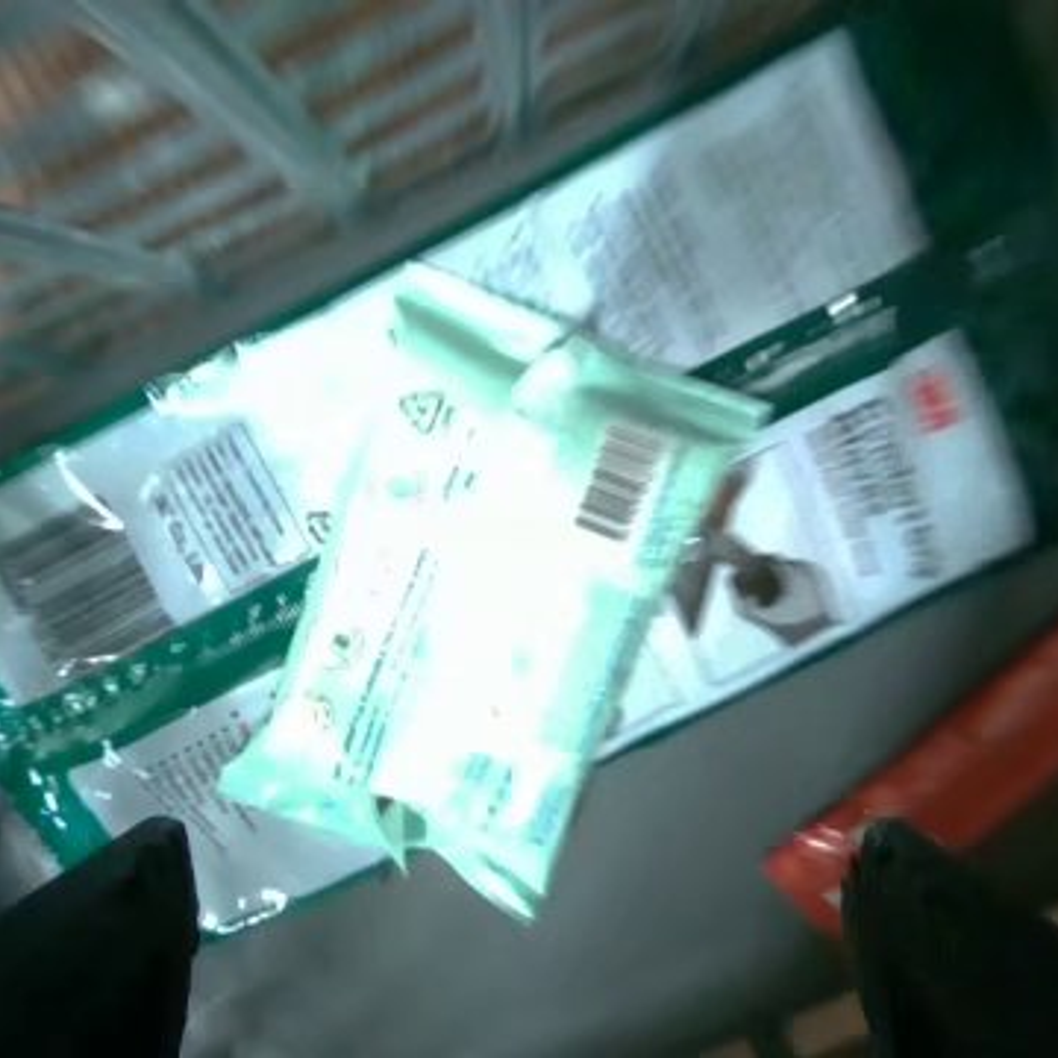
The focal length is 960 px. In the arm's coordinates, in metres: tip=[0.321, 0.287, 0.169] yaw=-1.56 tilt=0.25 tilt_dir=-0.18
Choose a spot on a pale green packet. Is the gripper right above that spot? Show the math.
Pale green packet: at (521, 512)
Going straight down, the gripper lands at: (490, 566)
Offset right in the picture ≈ 0.007 m
Offset up in the picture ≈ 0.013 m
Picture right, in the arm's axes = (cos(yaw), sin(yaw)) = (cos(-1.56), sin(-1.56)) = (0.011, -1.000)
Picture up, in the arm's axes = (-sin(yaw), cos(yaw)) = (1.000, 0.011)
Move = offset right × picture right + offset up × picture up = 0.007 × (0.011, -1.000) + 0.013 × (1.000, 0.011) = (0.013, -0.007) m
New position = tip + move = (0.321, 0.287) + (0.013, -0.007) = (0.334, 0.280) m
Distance to move = √(0.013² + (-0.007)²) = 0.015 m
Lined up (within 0.02 m)? 0.015 < 0.02, so yes
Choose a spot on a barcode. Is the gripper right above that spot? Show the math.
Barcode: at (633, 454)
Going straight down, the gripper lands at: (490, 566)
Offset right in the picture ≈ 0.032 m
Offset up in the picture ≈ 0.025 m
Picture right, in the arm's axes = (cos(yaw), sin(yaw)) = (cos(-1.56), sin(-1.56)) = (0.011, -1.000)
Picture up, in the arm's axes = (-sin(yaw), cos(yaw)) = (1.000, 0.011)
Move = offset right × picture right + offset up × picture up = 0.032 × (0.011, -1.000) + 0.025 × (1.000, 0.011) = (0.025, -0.032) m
New position = tip + move = (0.321, 0.287) + (0.025, -0.032) = (0.346, 0.255) m
Distance to move = √(0.025² + (-0.032)²) = 0.041 m
Lined up (within 0.02 m)? 0.041 ≥ 0.02, so no
